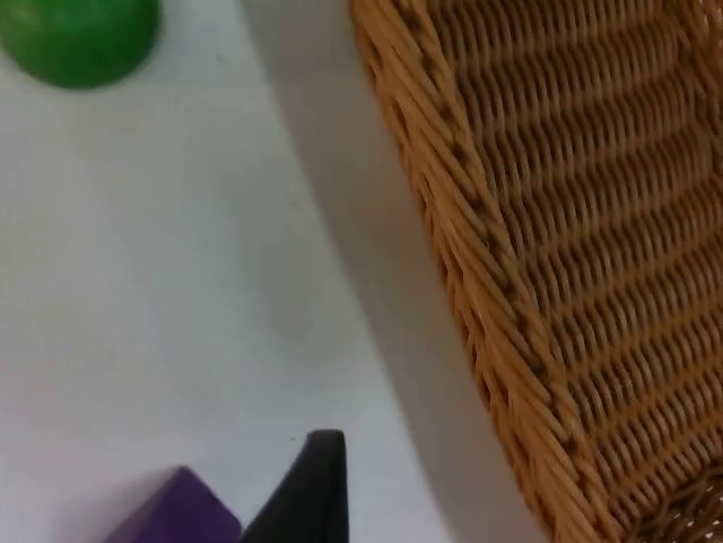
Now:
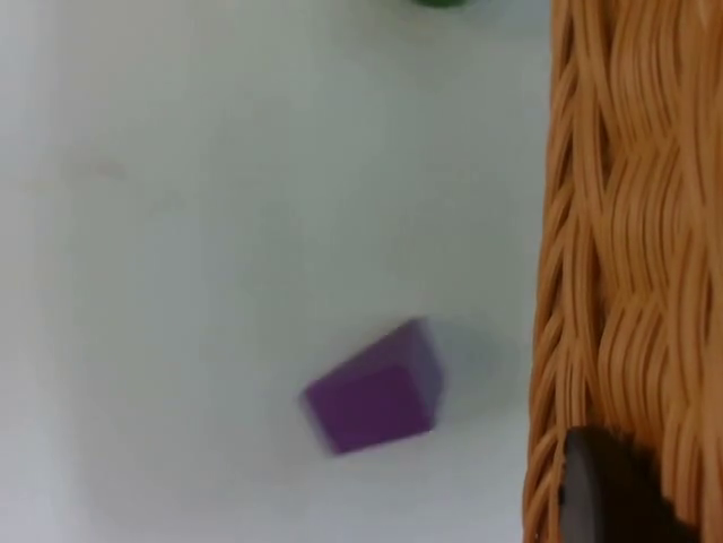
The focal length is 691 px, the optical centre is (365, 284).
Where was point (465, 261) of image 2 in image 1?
[250, 351]
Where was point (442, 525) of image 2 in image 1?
out of view
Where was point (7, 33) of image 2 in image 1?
out of view
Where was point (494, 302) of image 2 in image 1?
[307, 390]
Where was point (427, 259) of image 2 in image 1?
[189, 366]
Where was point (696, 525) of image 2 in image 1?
on the gripper
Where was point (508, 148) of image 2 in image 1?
[281, 187]
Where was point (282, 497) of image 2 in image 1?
out of view
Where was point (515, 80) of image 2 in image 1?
[269, 95]
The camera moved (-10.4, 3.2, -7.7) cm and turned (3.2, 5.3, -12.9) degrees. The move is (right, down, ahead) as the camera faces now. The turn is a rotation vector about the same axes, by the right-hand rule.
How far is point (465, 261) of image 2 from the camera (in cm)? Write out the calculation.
Match in image 1: (250, 351)
Lens distortion: small
Without the rotation = (250, 351) rotated by (-3.2, -5.3, 12.9) degrees = (166, 356)
Disparity in x = 166 - 465 = -299 px
Pixels from centre = 166 - 365 = -199 px
Depth = (focal length · move right - pixels from centre · move ahead) / disparity = (691 · (-10.4) - (-199) · (-7.7)) / (-299) = (-7186.4 - 1532.3) / (-299) = -8718.7 / (-299) = 29.2 cm
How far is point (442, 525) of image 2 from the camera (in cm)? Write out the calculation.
Match in image 1: out of view, so can't triangulate
Depth by eye ≈ 28.7 cm
